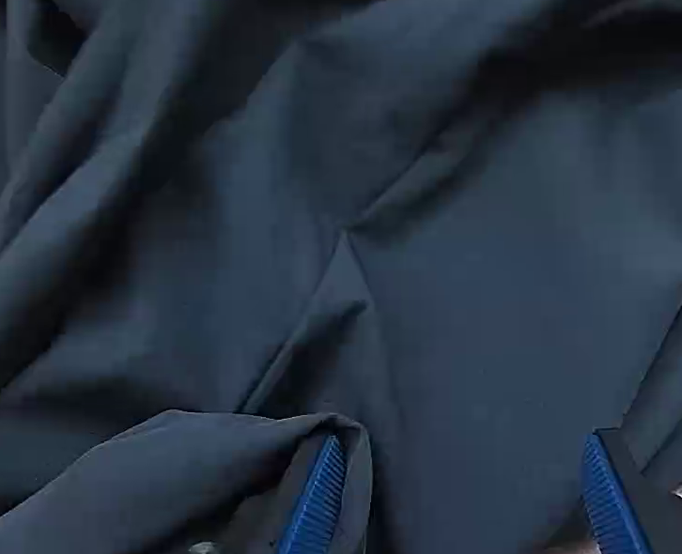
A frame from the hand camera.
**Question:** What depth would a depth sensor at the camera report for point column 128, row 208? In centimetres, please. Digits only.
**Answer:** 13.6

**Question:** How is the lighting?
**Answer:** The scene is dim, with deep shadows in the folds.

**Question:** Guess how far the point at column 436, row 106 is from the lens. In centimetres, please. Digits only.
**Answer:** 14.5

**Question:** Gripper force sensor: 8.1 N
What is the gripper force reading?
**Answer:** 8.1 N

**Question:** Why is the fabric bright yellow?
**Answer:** It isn't; it's dark blue-grey.

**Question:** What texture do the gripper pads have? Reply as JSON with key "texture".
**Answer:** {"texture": "ridged"}

